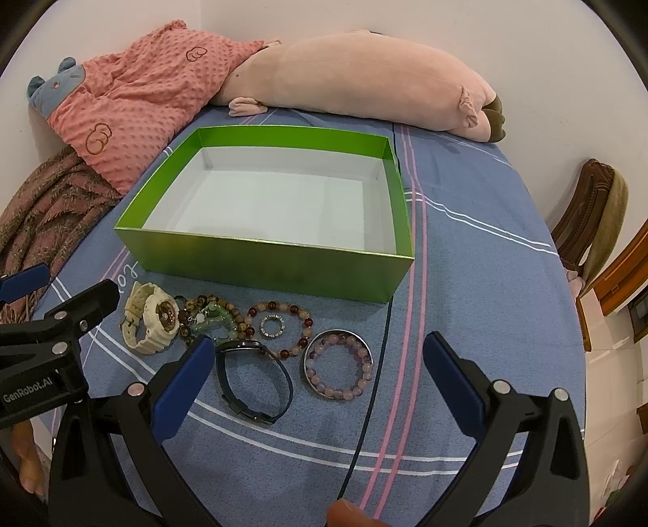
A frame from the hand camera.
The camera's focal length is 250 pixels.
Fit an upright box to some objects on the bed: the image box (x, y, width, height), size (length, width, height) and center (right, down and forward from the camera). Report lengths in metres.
black wristwatch: [216, 341, 78, 83]; [0.073, 0.057, 0.026]; [-0.055, 0.090, 0.172] m
green box: [115, 125, 299, 177]; [0.284, 0.212, 0.072]; [-0.063, -0.079, 0.261] m

